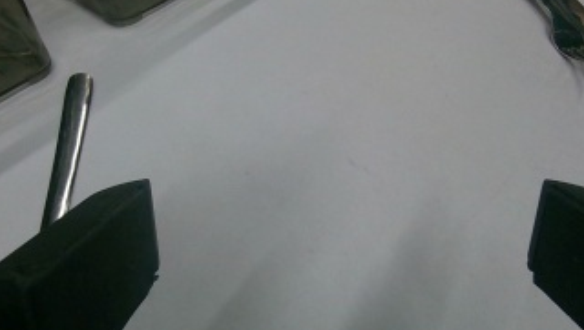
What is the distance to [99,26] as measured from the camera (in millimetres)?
200

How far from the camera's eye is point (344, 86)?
0.188 metres

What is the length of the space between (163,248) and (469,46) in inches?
7.41

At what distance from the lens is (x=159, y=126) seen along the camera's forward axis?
0.543ft

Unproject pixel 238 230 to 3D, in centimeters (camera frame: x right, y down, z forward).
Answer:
(-1.9, 2.3, 14.1)

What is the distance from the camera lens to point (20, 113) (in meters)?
0.164

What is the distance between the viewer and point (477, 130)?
178 mm

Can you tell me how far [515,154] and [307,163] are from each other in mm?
94

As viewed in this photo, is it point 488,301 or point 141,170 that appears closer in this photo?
point 488,301

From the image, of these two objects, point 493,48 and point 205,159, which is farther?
point 493,48

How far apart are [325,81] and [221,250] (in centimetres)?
9.6

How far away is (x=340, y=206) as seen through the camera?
0.491 ft

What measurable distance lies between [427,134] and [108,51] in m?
0.153

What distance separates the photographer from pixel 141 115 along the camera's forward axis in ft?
0.552

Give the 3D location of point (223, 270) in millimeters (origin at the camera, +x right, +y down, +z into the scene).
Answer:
(-23, 35, 132)

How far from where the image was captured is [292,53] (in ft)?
0.655

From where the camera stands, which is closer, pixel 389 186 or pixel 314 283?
pixel 314 283
